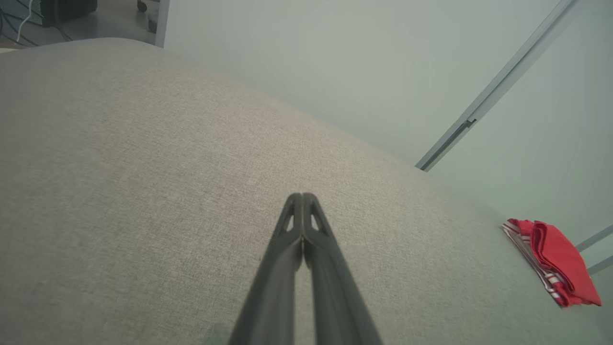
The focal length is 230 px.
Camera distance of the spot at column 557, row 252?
about 44.2cm

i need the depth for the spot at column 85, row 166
about 18.4cm

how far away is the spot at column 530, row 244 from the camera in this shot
about 44.3cm

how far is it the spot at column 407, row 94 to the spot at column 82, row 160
about 79.1cm

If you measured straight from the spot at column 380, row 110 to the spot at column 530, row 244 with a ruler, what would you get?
about 52.3cm

